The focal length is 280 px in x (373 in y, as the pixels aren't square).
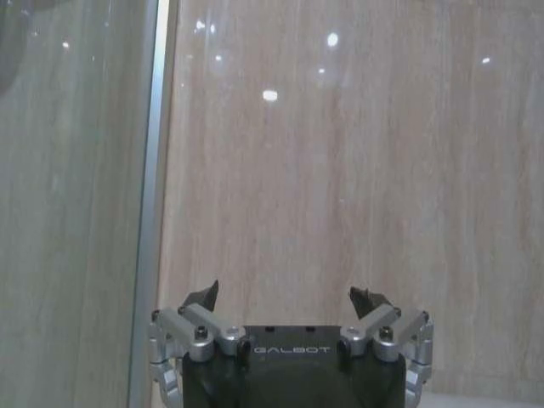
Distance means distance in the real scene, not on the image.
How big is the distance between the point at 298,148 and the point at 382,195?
0.191m

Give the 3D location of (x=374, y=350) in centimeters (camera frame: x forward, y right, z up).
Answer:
(12.0, 4.5, -4.5)

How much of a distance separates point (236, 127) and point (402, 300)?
0.435 m

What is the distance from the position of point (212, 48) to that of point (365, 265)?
18.97 inches

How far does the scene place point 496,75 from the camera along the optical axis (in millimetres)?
608

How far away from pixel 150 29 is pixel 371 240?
57.2 cm

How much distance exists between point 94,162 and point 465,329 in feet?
2.599

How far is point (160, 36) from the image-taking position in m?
0.582

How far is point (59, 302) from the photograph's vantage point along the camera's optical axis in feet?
1.764

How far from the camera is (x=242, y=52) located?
0.612m

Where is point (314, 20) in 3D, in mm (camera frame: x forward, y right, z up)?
(617, 95, 320)

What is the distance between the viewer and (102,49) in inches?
23.16

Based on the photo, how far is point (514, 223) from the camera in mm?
575

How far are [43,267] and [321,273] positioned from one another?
55.1cm

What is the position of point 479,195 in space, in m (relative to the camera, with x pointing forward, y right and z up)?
(0.582, 0.443, 0.025)

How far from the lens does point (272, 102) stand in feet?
1.966

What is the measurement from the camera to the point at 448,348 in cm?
54.9

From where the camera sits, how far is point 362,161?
0.589 meters
